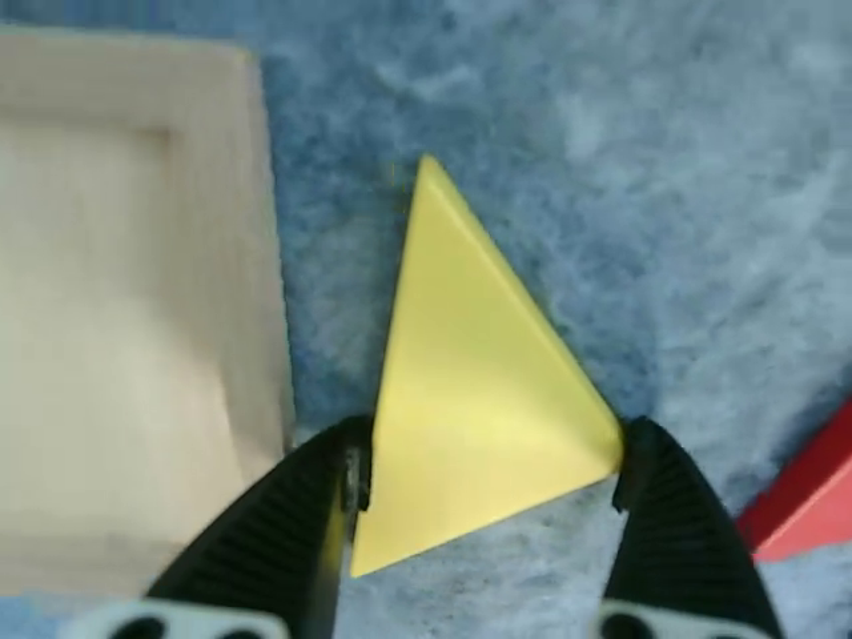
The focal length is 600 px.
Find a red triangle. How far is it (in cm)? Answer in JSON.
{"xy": [803, 513], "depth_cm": 11.4}
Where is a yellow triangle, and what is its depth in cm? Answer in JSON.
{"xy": [495, 426], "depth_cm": 10.7}
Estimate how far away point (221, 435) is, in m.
0.122
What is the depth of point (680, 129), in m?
0.085
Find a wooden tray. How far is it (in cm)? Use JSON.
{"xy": [147, 398], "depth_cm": 11.7}
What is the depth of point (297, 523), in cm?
9.0
